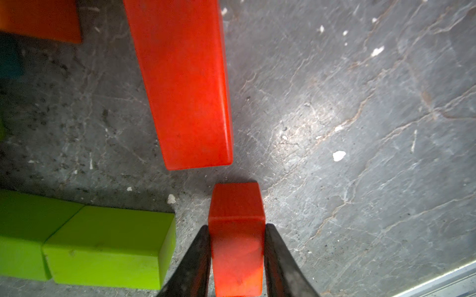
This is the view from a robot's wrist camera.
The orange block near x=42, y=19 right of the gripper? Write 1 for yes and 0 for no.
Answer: 0
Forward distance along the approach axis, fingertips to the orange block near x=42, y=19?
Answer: Around 1.3 centimetres.
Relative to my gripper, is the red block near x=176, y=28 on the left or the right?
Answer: Left.
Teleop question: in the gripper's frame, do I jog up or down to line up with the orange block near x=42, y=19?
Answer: Up.
